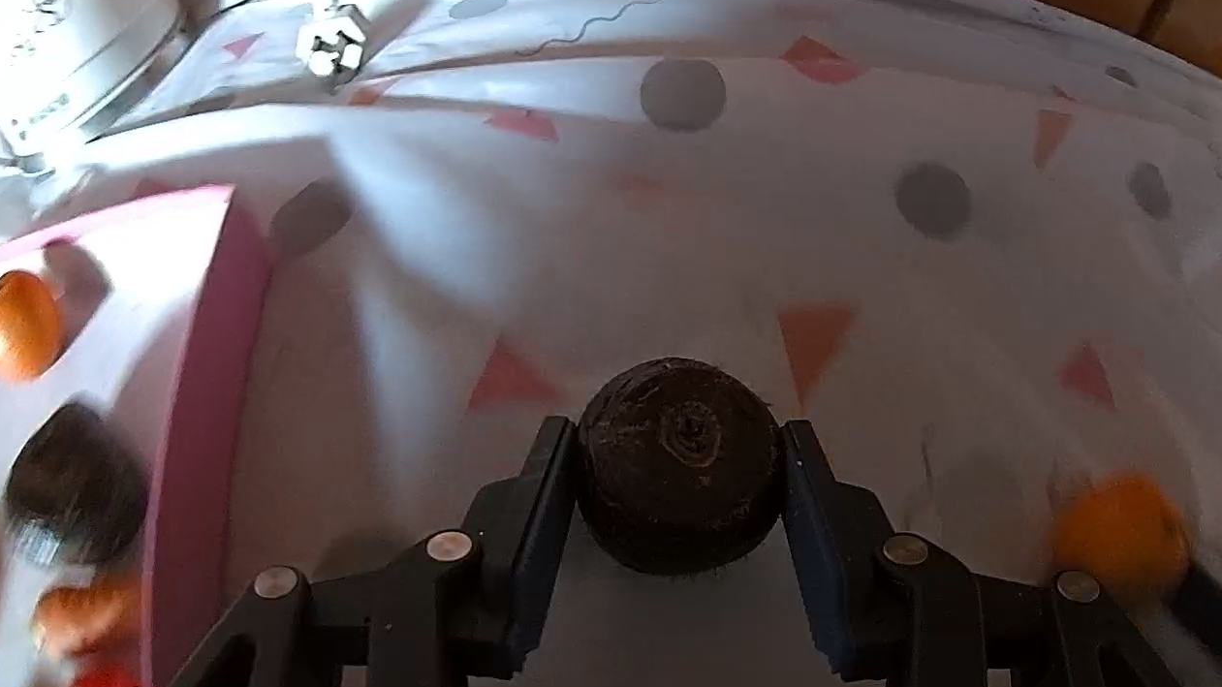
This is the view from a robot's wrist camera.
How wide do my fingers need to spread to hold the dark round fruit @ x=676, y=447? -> 1.4 in
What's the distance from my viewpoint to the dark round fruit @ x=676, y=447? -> 4.0 in
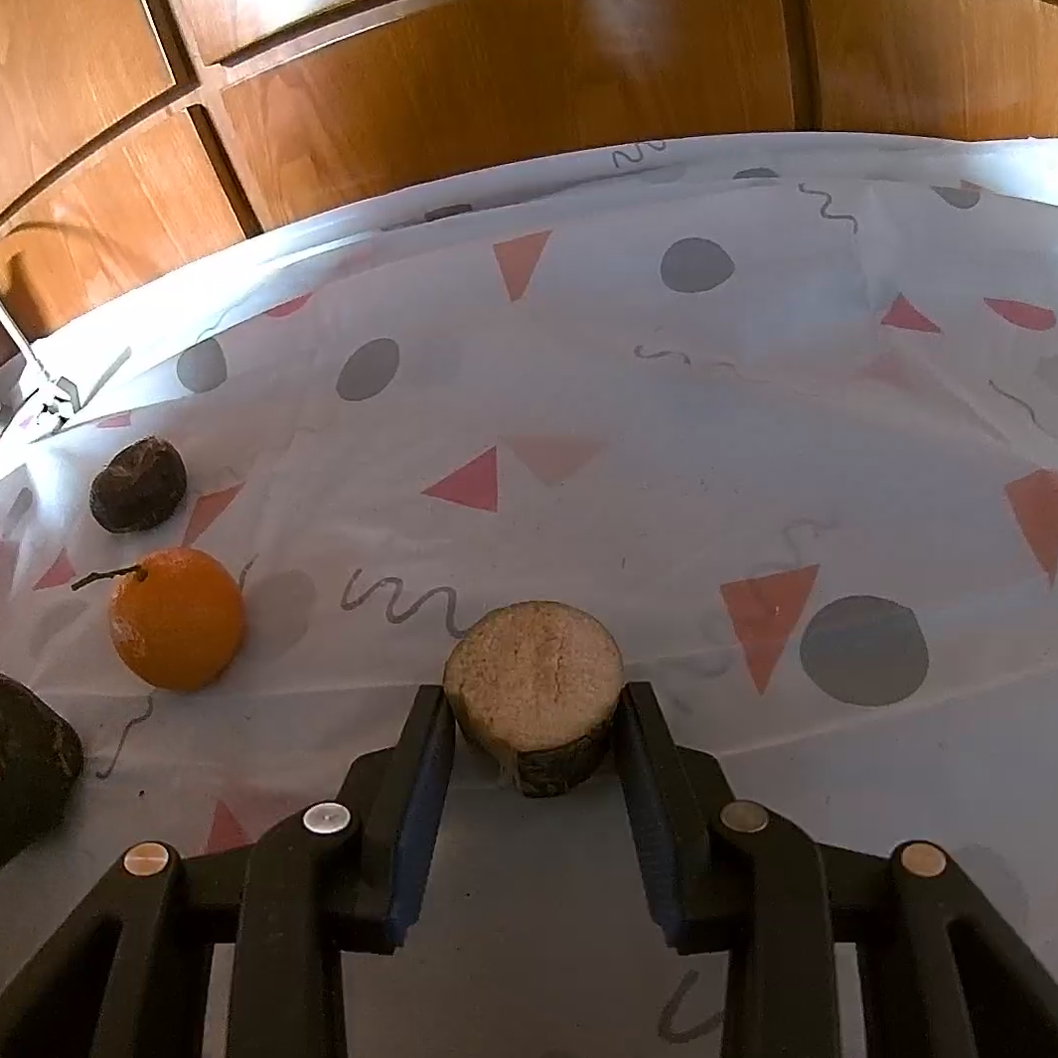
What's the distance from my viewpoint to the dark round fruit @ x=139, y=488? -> 7.7 in
